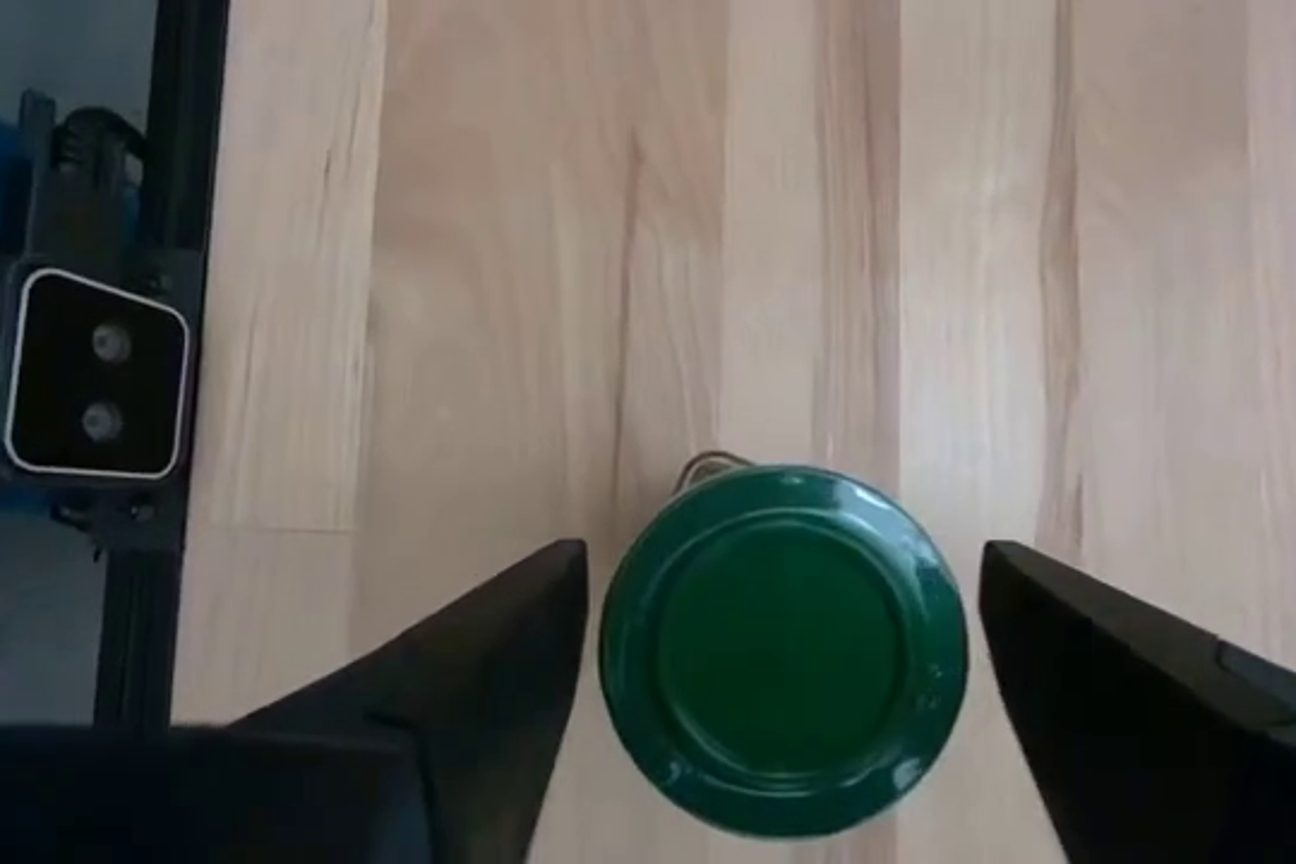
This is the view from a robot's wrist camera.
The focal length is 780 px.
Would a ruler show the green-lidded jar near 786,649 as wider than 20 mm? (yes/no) yes
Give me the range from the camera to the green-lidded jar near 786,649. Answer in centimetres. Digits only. 9.3
